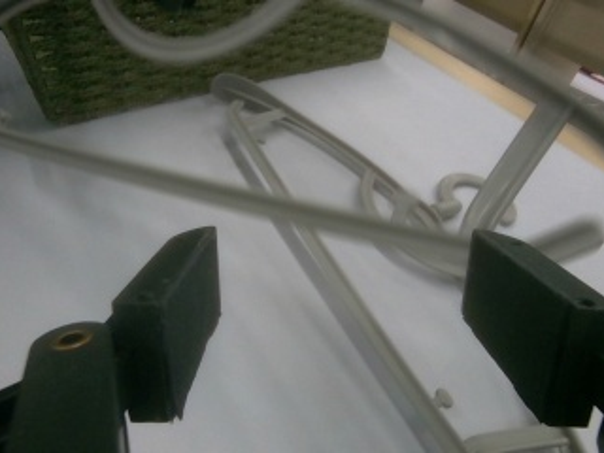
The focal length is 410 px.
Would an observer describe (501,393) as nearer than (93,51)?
Yes

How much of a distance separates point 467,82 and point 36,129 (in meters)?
0.47

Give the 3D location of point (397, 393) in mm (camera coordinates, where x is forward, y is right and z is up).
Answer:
(219, 51, -90)

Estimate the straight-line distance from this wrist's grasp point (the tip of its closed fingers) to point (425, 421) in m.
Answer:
0.14

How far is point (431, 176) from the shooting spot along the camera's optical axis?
13.90 inches

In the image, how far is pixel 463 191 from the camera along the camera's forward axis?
34.4 centimetres

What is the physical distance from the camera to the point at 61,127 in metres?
0.34

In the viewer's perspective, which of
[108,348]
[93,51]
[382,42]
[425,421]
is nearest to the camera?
[108,348]

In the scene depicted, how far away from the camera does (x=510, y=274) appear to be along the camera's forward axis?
8.5cm

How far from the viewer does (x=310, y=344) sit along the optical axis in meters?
0.23

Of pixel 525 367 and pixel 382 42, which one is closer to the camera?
pixel 525 367

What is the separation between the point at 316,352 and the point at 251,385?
4.0 cm

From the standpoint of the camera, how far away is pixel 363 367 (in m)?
0.23

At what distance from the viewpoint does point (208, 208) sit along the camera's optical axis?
0.30 meters

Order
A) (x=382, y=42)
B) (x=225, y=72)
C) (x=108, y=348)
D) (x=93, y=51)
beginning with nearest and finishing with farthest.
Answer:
(x=108, y=348), (x=93, y=51), (x=225, y=72), (x=382, y=42)

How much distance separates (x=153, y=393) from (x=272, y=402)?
0.497 feet

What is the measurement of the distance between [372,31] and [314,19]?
3.49 inches

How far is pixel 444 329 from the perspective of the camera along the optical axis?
249 mm

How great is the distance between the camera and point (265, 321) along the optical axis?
0.785 feet

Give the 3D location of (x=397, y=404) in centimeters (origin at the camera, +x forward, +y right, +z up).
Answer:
(21.4, 5.0, -9.4)

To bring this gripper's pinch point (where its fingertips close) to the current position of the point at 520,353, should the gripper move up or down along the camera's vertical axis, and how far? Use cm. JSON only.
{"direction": "down", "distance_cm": 1.9}

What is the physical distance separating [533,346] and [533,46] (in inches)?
77.07

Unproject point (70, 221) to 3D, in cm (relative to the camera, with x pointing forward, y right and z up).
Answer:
(27.4, -15.4, 0.3)

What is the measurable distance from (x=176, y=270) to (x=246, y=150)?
267mm

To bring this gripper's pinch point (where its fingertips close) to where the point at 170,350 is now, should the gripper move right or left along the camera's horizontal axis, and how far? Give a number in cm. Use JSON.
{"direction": "left", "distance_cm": 3.2}

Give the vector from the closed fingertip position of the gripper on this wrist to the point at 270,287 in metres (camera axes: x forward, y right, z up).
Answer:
(0.144, -0.029, -0.032)
